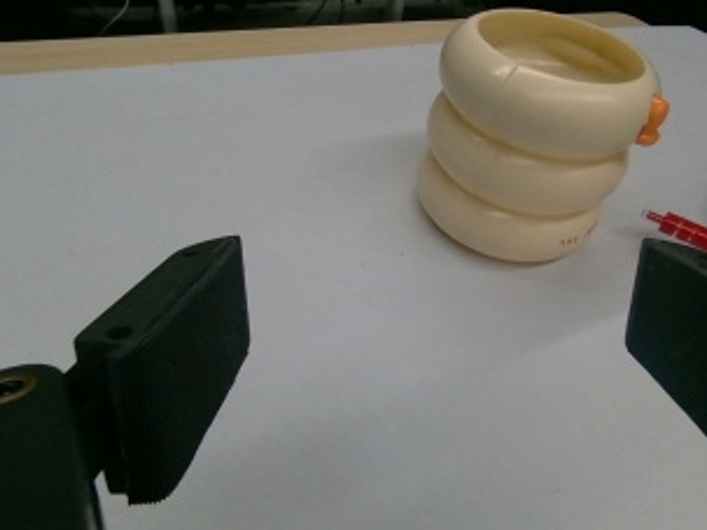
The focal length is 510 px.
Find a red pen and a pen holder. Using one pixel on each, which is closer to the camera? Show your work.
Red pen: pixel (689, 227), depth: about 27.8 cm
Pen holder: pixel (549, 101), depth: about 20.3 cm
Depths: 20.3 < 27.8
Closer to the camera: pen holder
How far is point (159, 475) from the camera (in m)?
0.072
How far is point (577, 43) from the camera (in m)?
0.264
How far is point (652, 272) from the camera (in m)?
0.097
